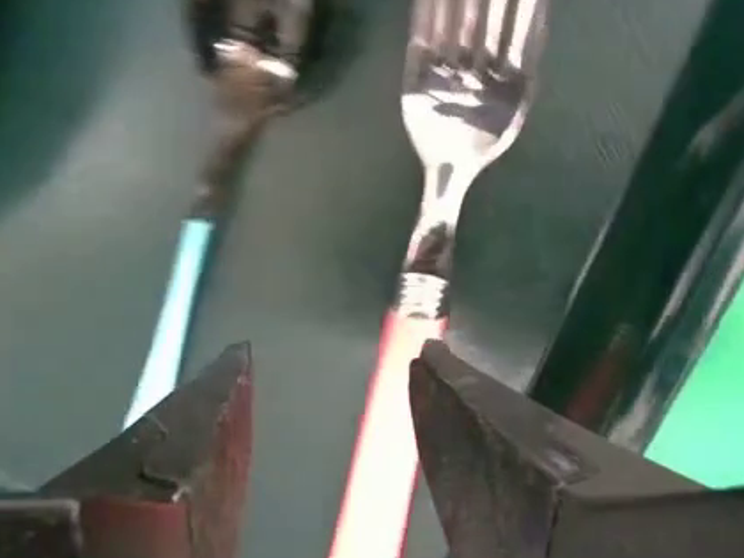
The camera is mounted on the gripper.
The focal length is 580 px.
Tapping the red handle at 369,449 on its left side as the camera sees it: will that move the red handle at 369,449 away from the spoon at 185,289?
yes
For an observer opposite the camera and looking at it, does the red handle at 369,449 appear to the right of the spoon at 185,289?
no
